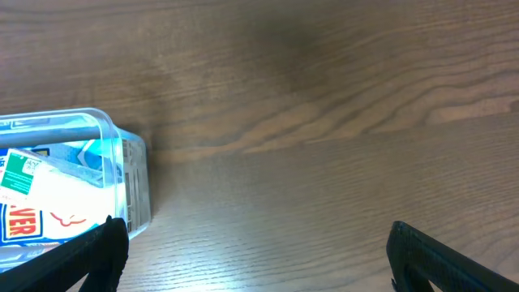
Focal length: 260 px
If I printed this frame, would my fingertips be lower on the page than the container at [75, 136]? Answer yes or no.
yes
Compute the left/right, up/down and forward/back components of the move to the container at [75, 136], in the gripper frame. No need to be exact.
left by 19 cm; down by 3 cm; forward by 18 cm
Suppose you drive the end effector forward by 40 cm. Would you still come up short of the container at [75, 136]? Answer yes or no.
no
